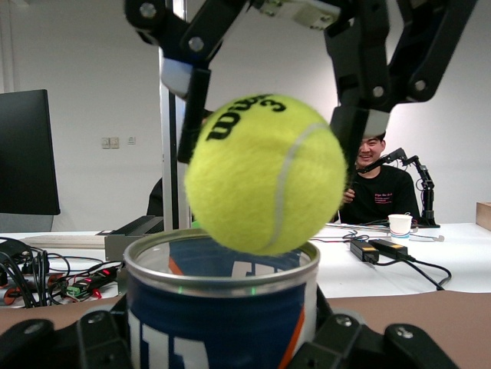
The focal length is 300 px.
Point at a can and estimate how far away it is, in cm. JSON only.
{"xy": [213, 307], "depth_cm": 8.5}
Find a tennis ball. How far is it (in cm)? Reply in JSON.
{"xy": [265, 181], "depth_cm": 9.9}
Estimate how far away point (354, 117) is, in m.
0.157
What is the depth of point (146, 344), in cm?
9.2
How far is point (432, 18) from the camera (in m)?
0.140
